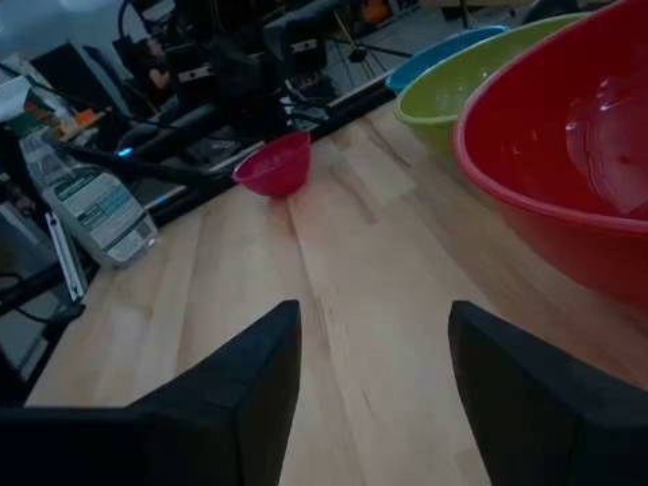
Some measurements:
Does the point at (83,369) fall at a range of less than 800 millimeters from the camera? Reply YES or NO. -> YES.
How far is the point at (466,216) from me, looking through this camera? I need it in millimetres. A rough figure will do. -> Roughly 363 millimeters.
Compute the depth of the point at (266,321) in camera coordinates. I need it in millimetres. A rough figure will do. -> Roughly 94 millimeters.
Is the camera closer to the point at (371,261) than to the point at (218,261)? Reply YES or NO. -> YES.
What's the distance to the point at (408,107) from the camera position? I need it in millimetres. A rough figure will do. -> Roughly 429 millimeters.
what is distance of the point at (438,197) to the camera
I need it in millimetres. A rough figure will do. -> Roughly 407 millimeters.
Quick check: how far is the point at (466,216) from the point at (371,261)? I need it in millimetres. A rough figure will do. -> Roughly 87 millimeters.
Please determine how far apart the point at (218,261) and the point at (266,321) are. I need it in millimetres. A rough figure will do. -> Roughly 445 millimeters.
